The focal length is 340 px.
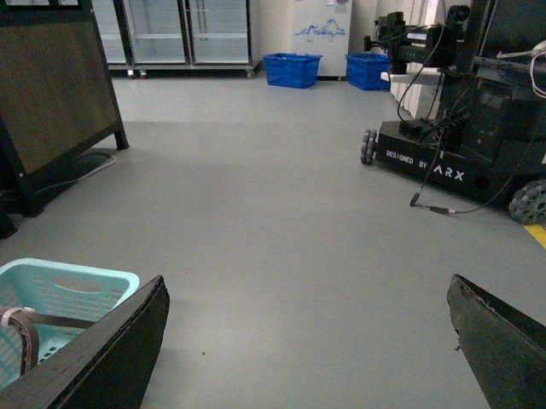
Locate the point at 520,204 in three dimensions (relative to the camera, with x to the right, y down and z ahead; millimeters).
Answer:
(798, -14, 1085)

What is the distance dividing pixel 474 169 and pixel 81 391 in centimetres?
132.7

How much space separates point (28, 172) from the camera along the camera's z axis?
1107 mm

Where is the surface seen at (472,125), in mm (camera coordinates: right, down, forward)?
(698, -292, 1183)

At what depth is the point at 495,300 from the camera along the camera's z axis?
0.083m

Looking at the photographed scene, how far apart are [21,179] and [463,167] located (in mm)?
1487

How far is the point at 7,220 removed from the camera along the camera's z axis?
1.029 meters

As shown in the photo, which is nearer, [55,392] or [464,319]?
[55,392]

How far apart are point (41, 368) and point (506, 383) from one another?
3.85 inches

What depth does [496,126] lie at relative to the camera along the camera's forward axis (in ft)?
3.511

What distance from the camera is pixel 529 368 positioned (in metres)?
0.072

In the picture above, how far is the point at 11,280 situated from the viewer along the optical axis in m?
0.650

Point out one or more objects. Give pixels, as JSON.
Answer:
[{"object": "basket", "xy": [67, 281]}]

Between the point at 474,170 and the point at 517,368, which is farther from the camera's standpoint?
the point at 474,170

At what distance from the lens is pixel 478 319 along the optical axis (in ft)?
0.279

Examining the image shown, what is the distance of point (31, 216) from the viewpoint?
113.1cm
